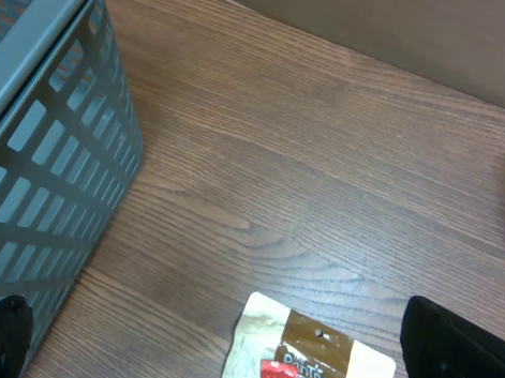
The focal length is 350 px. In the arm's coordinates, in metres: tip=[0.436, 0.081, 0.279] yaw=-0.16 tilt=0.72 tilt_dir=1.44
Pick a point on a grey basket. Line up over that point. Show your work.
Grey basket: pixel (0, 196)
Going straight down, the gripper lands at: (216, 295)
Offset right in the picture ≈ -0.113 m
Offset up in the picture ≈ 0.054 m
Picture right, in the arm's axes = (cos(yaw), sin(yaw)) = (cos(-0.16), sin(-0.16)) = (0.987, -0.159)
Picture up, in the arm's axes = (-sin(yaw), cos(yaw)) = (0.159, 0.987)
Move = offset right × picture right + offset up × picture up = -0.113 × (0.987, -0.159) + 0.054 × (0.159, 0.987) = (-0.103, 0.071) m
Target = tip + move = (0.436, 0.081) + (-0.103, 0.071) = (0.333, 0.152) m
Distance to move = √((-0.103)² + 0.071²) = 0.125 m
Lined up to begin with (within 0.02 m)? 0.125 ≥ 0.02, so no
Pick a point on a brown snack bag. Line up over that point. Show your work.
Brown snack bag: pixel (279, 336)
Going straight down, the gripper lands at: (216, 295)
Offset right in the picture ≈ 0.063 m
Offset up in the picture ≈ -0.038 m
Picture right, in the arm's axes = (cos(yaw), sin(yaw)) = (cos(-0.16), sin(-0.16)) = (0.987, -0.159)
Picture up, in the arm's axes = (-sin(yaw), cos(yaw)) = (0.159, 0.987)
Move = offset right × picture right + offset up × picture up = 0.063 × (0.987, -0.159) + (-0.038) × (0.159, 0.987) = (0.056, -0.048) m
Target = tip + move = (0.436, 0.081) + (0.056, -0.048) = (0.492, 0.033) m
Distance to move = √(0.056² + (-0.048)²) = 0.074 m
Lined up to begin with (within 0.02 m)? 0.074 ≥ 0.02, so no
